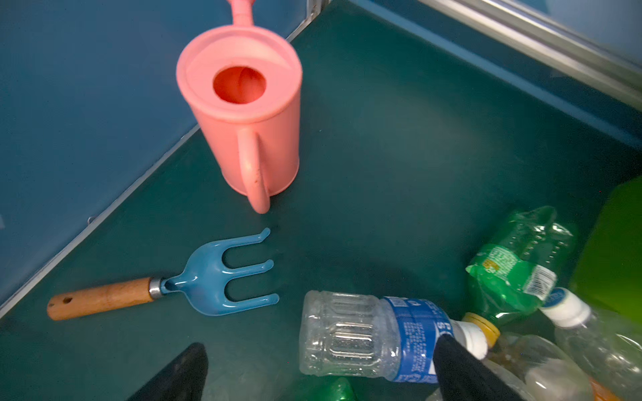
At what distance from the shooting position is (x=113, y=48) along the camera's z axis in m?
0.208

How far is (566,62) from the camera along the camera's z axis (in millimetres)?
287

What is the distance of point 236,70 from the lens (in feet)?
0.588

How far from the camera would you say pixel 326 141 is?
0.303 m

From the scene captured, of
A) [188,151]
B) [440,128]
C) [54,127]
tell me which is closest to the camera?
[54,127]

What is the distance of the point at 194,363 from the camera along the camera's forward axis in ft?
0.273

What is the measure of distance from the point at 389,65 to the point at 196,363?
42.9cm

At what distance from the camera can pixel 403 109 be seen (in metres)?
0.334

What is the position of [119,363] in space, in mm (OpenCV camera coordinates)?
(-177, 119, 201)

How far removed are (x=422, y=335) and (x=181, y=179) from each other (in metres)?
0.289

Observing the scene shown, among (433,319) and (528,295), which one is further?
(528,295)

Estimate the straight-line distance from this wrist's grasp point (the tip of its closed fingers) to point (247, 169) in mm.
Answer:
124

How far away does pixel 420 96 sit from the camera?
13.63 inches

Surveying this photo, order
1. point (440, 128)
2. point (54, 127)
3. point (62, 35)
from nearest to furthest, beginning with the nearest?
point (62, 35), point (54, 127), point (440, 128)

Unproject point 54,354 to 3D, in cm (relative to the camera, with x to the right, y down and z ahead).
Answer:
(-23.4, 11.0, 19.9)

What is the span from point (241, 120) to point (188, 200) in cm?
14.1

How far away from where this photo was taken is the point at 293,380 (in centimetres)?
21.0

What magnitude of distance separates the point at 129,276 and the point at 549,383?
385 millimetres

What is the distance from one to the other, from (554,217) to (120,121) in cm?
47.1

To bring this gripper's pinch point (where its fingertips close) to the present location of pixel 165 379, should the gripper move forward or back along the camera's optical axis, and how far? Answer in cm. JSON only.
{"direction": "back", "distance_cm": 2.0}

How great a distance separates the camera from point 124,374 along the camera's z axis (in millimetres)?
199

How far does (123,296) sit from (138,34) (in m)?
0.234

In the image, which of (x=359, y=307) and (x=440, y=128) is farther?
(x=440, y=128)

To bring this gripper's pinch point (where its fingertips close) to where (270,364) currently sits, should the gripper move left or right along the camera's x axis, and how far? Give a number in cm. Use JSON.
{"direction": "left", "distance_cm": 4.3}

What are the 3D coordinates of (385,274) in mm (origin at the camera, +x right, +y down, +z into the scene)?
(77, 56, 251)

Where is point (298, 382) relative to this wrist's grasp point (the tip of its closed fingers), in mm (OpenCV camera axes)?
(-16, 90, 116)

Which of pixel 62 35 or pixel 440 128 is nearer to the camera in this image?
pixel 62 35
